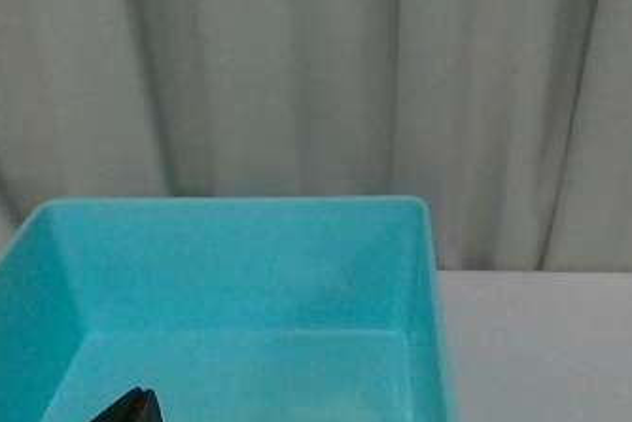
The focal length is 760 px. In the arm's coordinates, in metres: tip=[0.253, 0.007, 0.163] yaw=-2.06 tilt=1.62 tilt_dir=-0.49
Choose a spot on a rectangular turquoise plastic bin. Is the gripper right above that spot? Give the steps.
Rectangular turquoise plastic bin: at (254, 341)
Spot straight below the gripper: below the picture
Error right in the picture ≈ -0.091 m
Error up in the picture ≈ 0.340 m
Picture right, in the arm's axes = (cos(yaw), sin(yaw)) = (cos(-2.06), sin(-2.06)) = (-0.470, -0.883)
Picture up, in the arm's axes = (-sin(yaw), cos(yaw)) = (0.883, -0.470)
Move = error right × picture right + error up × picture up = -0.091 × (-0.470, -0.883) + 0.340 × (0.883, -0.470) = (0.343, -0.079) m
Target = tip + move = (0.253, 0.007) + (0.343, -0.079) = (0.596, -0.072) m
Length of the move = √(0.343² + (-0.079)²) = 0.352 m
Lined up (within 0.02 m)? 0.352 ≥ 0.02, so no
